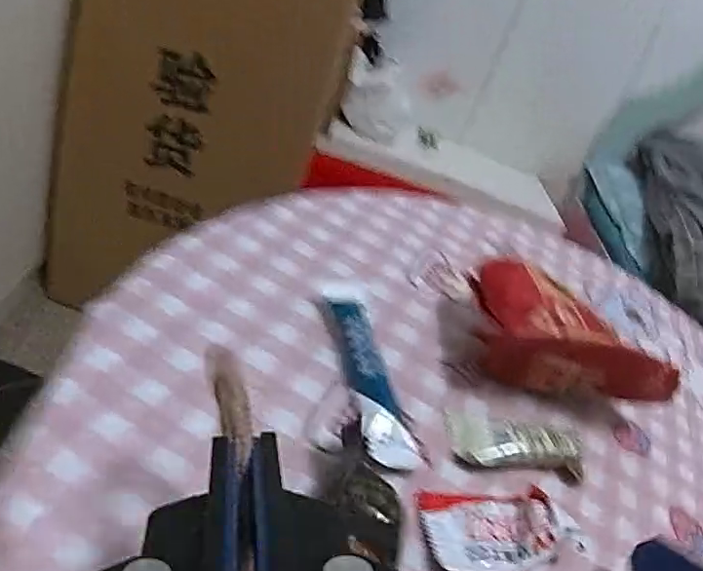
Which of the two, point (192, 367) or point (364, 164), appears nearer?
point (192, 367)

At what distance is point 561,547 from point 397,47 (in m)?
1.51

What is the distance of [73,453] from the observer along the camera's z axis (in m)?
0.18

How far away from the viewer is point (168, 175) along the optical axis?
3.307ft

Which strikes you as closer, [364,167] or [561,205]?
[364,167]

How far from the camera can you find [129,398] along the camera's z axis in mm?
213

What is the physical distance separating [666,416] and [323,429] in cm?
24.4

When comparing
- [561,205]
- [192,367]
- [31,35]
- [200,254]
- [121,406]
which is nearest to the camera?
[121,406]

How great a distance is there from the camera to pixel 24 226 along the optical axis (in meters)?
1.00

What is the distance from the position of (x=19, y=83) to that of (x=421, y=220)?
725mm

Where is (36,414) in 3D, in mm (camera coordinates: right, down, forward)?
(-112, 47, 191)

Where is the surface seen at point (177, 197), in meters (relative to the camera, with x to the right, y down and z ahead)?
(-0.306, -0.159, 1.031)

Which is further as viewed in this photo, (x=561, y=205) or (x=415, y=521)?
(x=561, y=205)

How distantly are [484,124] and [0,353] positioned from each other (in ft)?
4.48

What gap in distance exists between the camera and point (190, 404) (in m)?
0.22

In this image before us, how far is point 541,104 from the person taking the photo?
5.254ft

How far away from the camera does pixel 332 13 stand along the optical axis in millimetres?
855

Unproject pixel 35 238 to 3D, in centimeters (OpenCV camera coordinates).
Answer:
(-62.2, -9.9, 107.2)

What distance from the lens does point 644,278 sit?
1.30 m

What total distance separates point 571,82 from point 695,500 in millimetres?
1503

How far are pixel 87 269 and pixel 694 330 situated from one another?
1069mm

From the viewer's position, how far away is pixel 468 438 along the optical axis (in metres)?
0.26

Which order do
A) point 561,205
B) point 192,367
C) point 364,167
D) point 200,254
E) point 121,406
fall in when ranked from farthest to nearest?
point 561,205, point 364,167, point 200,254, point 192,367, point 121,406
